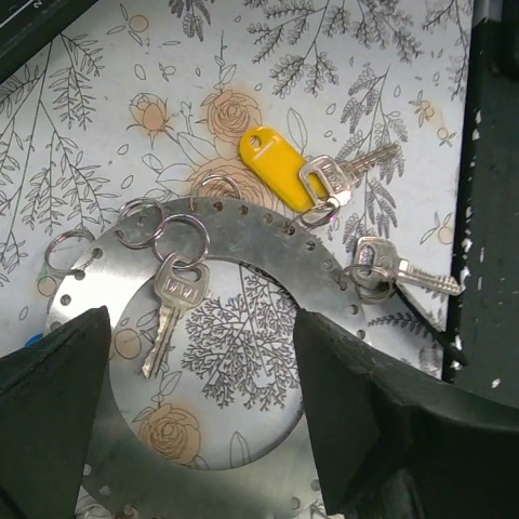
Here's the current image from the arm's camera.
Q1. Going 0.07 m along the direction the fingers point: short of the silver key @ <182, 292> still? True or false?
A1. false

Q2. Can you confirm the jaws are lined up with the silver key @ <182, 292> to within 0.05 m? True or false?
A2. true

